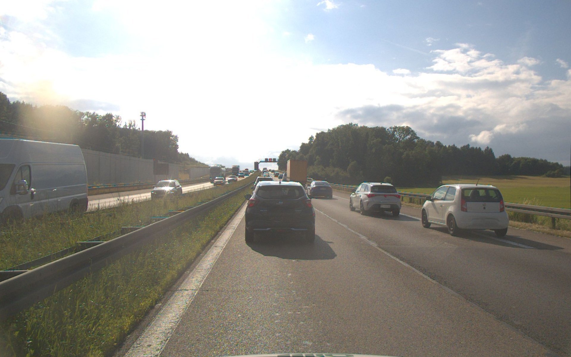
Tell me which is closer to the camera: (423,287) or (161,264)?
(423,287)

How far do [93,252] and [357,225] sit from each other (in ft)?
39.1

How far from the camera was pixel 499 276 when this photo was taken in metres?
7.93

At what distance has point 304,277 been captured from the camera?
756cm

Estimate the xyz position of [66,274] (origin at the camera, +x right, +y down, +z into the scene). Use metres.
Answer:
(-2.27, 0.96, 4.88)

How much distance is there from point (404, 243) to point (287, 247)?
3.06 m

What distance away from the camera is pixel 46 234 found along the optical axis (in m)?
6.56

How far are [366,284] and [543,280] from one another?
2911 mm

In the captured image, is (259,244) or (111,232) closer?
(111,232)

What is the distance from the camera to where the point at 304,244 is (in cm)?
1157

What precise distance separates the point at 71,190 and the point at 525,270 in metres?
13.7

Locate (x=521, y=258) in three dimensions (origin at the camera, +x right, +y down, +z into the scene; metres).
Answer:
(4.72, 1.62, 9.80)

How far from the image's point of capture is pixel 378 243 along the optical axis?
12036mm

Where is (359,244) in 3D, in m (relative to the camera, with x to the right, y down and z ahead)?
(1.69, 1.59, 11.61)

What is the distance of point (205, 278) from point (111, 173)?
247ft

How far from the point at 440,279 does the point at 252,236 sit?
516 cm

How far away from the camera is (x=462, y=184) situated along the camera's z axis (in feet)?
47.0

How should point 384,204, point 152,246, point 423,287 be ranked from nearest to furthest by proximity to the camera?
point 423,287 < point 152,246 < point 384,204

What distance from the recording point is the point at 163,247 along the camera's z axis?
327 inches

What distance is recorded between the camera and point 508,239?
13272 mm

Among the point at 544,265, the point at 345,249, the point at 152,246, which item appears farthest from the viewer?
the point at 345,249

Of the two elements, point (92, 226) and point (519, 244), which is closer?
point (92, 226)

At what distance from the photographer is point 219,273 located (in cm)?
785
